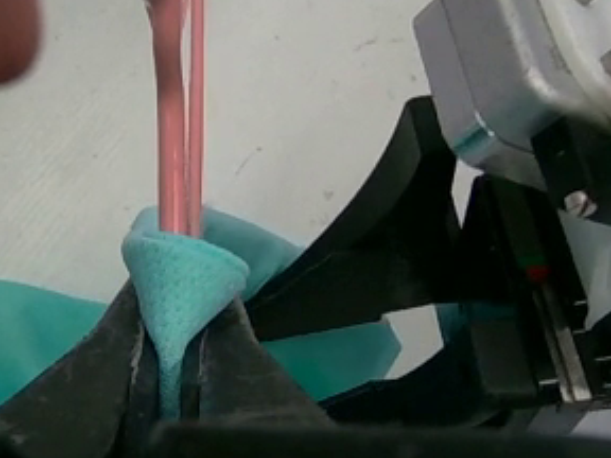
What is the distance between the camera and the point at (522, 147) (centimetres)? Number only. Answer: 16.5
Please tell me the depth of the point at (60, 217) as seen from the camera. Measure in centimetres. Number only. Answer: 43.3
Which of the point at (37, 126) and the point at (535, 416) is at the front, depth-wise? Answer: point at (535, 416)
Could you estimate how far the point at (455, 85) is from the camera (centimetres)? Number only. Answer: 17.2
